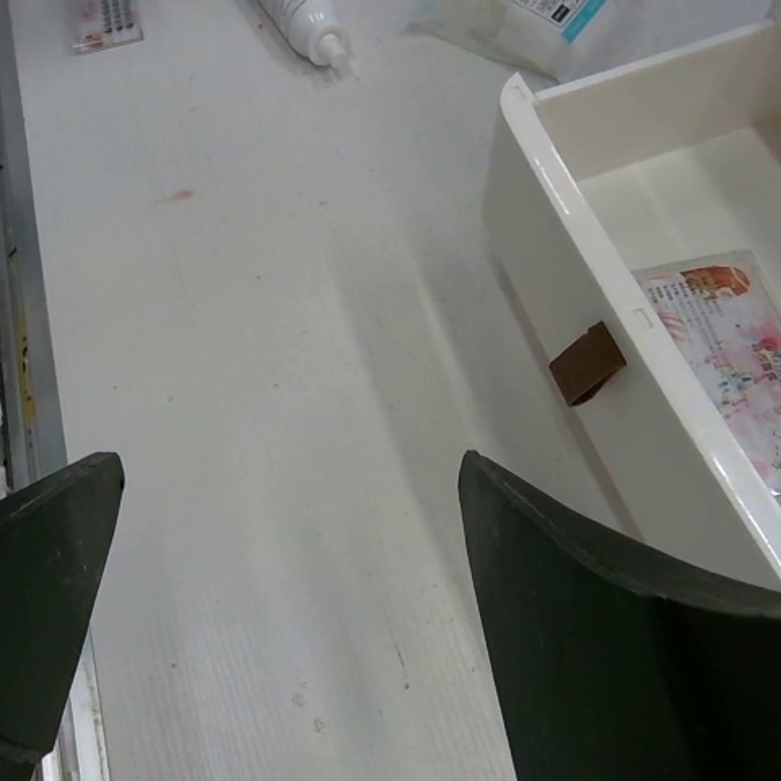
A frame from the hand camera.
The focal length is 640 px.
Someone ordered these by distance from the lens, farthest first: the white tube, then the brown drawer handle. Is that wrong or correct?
Correct.
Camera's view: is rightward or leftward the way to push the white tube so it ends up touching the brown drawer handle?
Rightward.
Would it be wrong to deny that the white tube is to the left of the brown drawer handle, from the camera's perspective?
Yes.
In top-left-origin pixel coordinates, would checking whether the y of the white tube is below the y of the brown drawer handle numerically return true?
Yes.
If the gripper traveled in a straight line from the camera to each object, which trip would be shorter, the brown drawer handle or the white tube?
The brown drawer handle.
